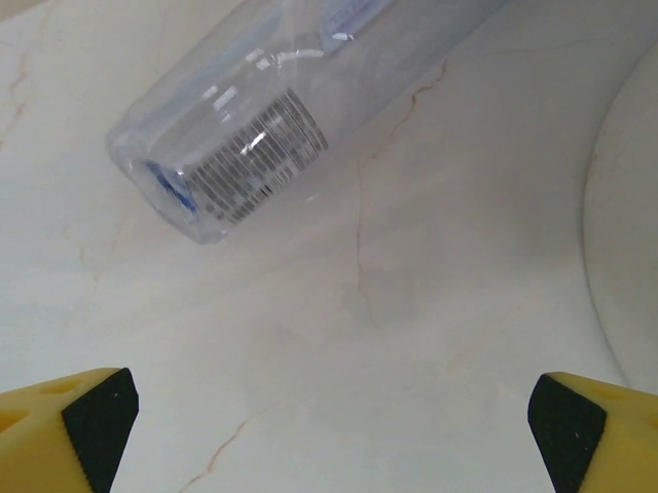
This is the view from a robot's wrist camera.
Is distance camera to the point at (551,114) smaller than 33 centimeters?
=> Yes
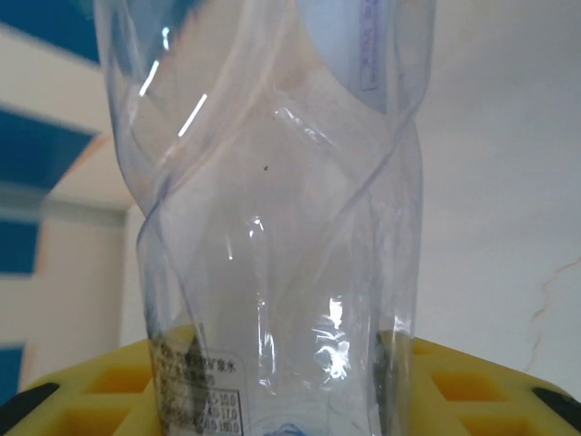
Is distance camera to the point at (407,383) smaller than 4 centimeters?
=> No
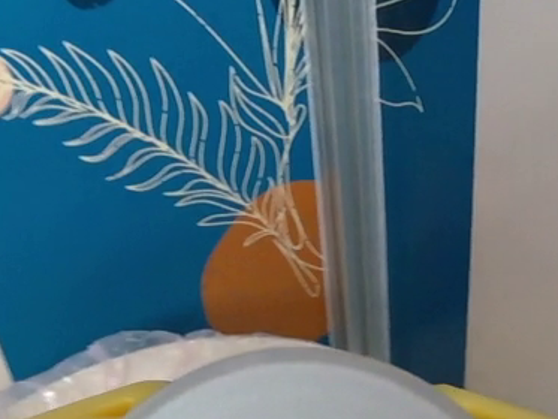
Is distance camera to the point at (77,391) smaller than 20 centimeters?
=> No
